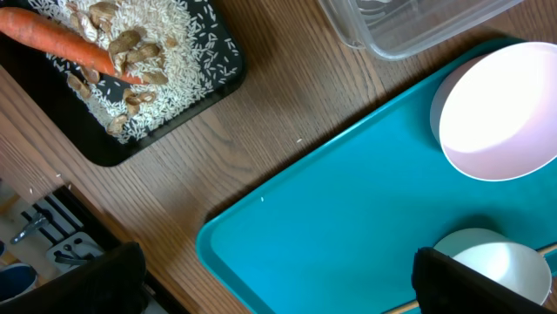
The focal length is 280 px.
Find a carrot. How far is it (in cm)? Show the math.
Location: (28, 27)
Endpoints: (53, 54), (63, 27)
Size in the image = sqrt((63 - 53)^2 + (54 - 27)^2) = 29 px
Real size ≈ 2.6 cm
Depth = focal length * real size / size in the image = 280 * 2.6 / 29 = 25.1 cm
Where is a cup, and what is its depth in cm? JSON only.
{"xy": [506, 261], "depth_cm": 34.8}
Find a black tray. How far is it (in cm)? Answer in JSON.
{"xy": [23, 61], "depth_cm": 27.2}
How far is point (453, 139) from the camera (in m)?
0.29
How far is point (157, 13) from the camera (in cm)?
25.2
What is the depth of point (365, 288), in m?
0.38
